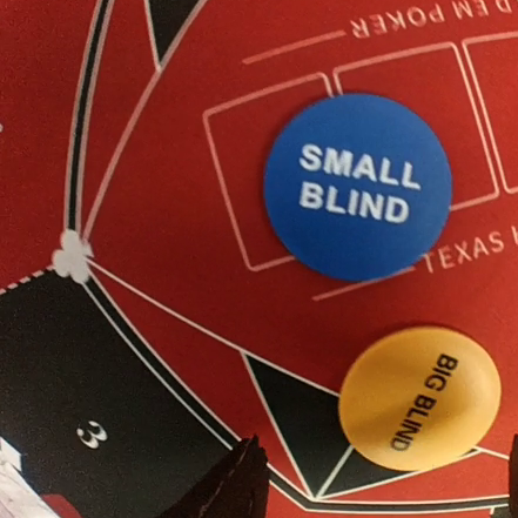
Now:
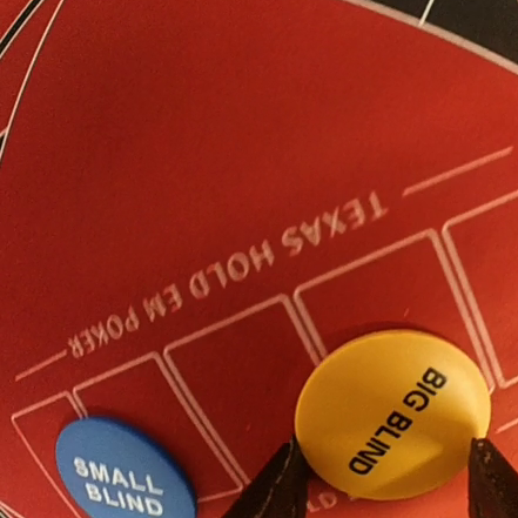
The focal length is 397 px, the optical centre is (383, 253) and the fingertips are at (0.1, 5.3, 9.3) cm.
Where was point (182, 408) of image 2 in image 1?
[467, 95]
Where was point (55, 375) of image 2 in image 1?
[315, 55]
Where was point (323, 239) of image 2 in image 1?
out of view
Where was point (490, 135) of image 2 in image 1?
out of view
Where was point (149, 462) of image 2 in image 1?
[416, 146]
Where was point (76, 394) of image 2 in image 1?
[337, 75]
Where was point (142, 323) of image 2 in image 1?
[448, 18]
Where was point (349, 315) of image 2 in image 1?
out of view
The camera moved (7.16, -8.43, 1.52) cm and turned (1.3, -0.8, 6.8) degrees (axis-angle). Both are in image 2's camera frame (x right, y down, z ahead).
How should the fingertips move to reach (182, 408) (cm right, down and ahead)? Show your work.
Same point in image 1: (467, 95)
Lens distortion: too large to triangulate
Depth ≈ 8.9 cm
Right of the camera ≈ -5.2 cm
Down from the camera ≈ 4.0 cm
Offset = (right, down, depth) − fingertips = (-5.2, 4.0, 8.9) − (0.1, 5.3, 9.3) = (-5.3, -1.3, -0.4) cm
Between the fingers? no
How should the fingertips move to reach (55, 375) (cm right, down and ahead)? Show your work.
Same point in image 1: (315, 55)
Lens distortion: too large to triangulate
Depth ≈ 8.4 cm
Right of the camera ≈ -9.5 cm
Down from the camera ≈ 3.5 cm
Offset = (right, down, depth) − fingertips = (-9.5, 3.5, 8.4) − (0.1, 5.3, 9.3) = (-9.6, -1.8, -0.9) cm
Between the fingers? no
